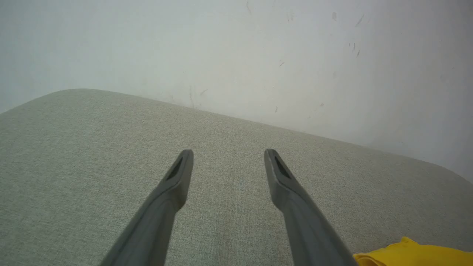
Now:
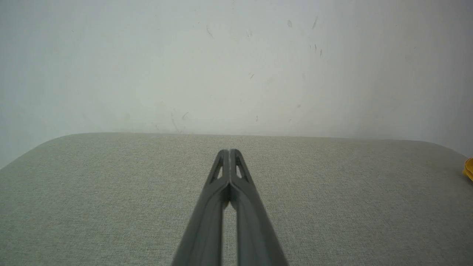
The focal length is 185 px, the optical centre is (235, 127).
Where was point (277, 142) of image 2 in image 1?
[297, 136]
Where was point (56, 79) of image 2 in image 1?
[78, 29]
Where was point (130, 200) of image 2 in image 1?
[147, 164]
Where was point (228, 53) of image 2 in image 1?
[262, 35]
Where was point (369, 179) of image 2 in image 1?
[389, 190]
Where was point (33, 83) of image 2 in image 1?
[54, 28]
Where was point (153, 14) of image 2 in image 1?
out of view
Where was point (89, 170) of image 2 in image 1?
[105, 126]
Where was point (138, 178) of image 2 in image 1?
[156, 144]
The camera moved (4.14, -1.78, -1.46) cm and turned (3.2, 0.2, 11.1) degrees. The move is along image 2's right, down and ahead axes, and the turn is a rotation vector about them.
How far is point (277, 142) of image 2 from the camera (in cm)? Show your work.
Match in image 1: (297, 136)
Lens distortion: small
With the camera's turn undone = (297, 136) rotated by (-3.2, -0.2, -11.1) degrees = (298, 134)
Parallax in x = 298 - 277 = 21 px
Pixels from centre = 298 - 235 = 63 px
Depth = (focal length * move right - pixels from centre * move ahead) / parallax = (185 * 4.14 - 63 * (-1.46)) / 21 = (765.9 - (-91.98)) / 21 = 857.88 / 21 = 40.9 cm
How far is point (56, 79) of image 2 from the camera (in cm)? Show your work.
Match in image 1: (78, 29)
Lens distortion: too large to triangulate
Depth ~ 50.1 cm
